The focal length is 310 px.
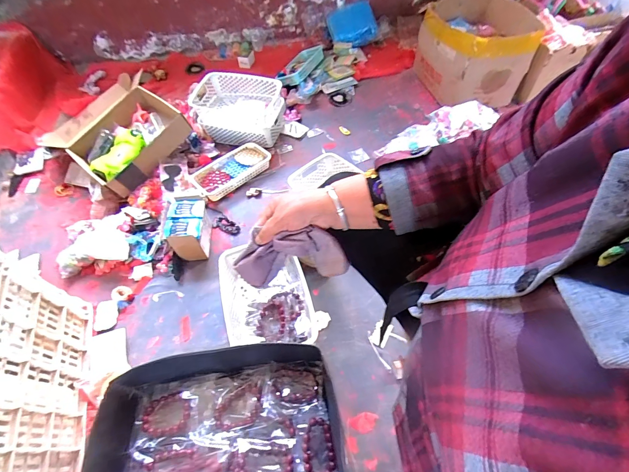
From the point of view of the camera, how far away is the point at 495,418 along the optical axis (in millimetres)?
183

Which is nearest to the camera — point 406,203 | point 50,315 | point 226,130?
point 406,203

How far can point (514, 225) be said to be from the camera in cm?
22.4

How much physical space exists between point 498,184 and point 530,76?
3.927 feet

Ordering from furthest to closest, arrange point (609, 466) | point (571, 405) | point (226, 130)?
point (226, 130)
point (571, 405)
point (609, 466)

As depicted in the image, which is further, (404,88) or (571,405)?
(404,88)

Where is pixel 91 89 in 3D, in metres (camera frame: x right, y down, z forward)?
(-1.045, -0.684, 1.454)

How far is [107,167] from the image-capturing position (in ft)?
3.30

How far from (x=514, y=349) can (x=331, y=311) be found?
0.65 m

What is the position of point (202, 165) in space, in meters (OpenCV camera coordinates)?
(-0.396, -0.251, 1.099)

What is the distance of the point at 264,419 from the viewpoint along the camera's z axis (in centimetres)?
59.6

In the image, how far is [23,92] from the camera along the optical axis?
1.28m

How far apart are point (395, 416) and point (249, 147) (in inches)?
38.75

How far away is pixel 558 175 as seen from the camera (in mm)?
197

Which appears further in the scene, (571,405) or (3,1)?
(3,1)

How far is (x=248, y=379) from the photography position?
2.101ft

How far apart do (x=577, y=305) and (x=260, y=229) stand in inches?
14.22

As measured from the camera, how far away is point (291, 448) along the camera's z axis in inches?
22.46

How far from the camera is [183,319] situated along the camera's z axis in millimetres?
823

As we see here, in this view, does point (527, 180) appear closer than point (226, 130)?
Yes

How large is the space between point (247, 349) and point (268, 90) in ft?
3.13

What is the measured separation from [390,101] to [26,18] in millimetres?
1717

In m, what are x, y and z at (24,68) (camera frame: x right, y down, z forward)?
(-1.227, -0.709, 1.315)
